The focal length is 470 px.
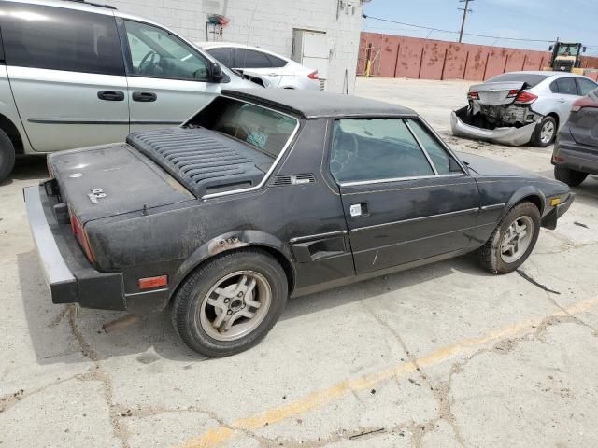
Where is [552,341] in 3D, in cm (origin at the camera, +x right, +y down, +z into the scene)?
(169, 78, 315)

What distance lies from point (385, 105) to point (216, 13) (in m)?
10.2

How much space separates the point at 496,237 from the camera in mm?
3803

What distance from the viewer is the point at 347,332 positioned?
3.03m

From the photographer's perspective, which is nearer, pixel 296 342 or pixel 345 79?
pixel 296 342

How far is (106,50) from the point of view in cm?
514

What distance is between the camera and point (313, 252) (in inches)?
108

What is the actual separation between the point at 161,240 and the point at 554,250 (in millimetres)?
4033

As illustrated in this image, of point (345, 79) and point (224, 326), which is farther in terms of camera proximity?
point (345, 79)

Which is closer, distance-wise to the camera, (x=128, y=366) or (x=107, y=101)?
(x=128, y=366)

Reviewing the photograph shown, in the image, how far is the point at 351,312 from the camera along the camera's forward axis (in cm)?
327

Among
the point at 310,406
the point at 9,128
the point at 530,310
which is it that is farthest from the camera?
the point at 9,128

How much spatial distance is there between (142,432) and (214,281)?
2.52 ft

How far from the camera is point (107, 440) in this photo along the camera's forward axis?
2.09 m

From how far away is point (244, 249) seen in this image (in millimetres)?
2506

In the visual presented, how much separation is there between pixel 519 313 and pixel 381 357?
1291 mm

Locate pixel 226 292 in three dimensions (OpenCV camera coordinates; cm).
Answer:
(-39, 37, 256)

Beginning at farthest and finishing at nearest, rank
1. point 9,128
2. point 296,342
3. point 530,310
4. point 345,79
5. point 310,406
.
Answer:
point 345,79 → point 9,128 → point 530,310 → point 296,342 → point 310,406

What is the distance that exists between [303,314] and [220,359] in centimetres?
73

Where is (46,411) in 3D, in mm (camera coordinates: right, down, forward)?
(-1188, 881, 2223)

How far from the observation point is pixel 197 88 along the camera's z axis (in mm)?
5684

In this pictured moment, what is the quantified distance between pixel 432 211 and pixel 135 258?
195 centimetres

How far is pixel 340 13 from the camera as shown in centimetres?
1393
